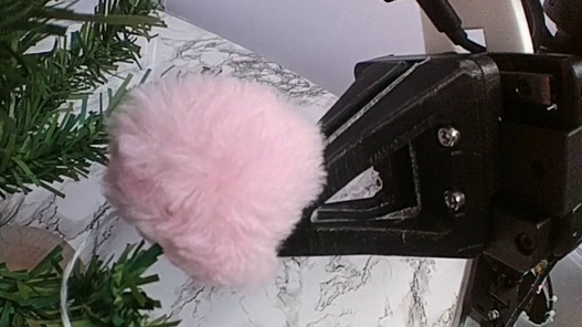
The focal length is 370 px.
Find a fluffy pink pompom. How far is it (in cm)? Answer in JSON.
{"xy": [215, 172], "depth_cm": 7.6}
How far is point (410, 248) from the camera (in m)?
0.11
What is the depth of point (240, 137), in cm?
7.8
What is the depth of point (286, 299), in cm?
29.4
